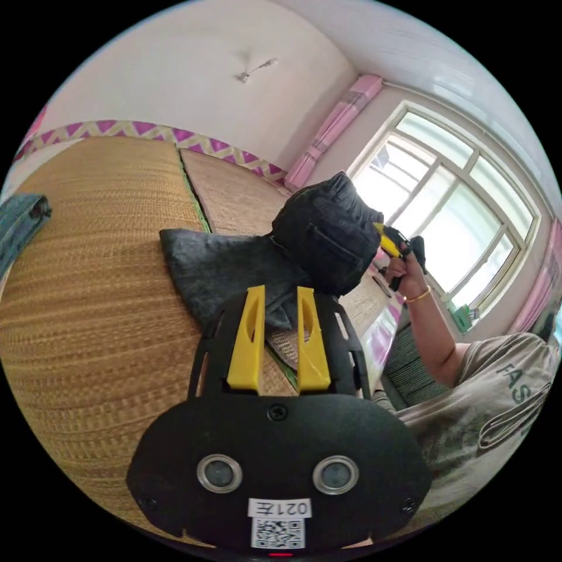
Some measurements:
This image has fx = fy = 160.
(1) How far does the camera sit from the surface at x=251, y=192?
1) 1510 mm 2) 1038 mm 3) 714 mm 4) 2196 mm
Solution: 2
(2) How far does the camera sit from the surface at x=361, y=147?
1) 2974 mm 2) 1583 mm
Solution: 2
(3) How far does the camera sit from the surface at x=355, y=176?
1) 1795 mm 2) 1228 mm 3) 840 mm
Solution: 1
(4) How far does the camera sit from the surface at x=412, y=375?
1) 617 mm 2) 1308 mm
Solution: 2
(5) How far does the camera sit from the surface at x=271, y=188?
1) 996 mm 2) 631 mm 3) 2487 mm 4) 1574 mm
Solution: 4
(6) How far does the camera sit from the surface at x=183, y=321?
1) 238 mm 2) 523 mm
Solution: 1
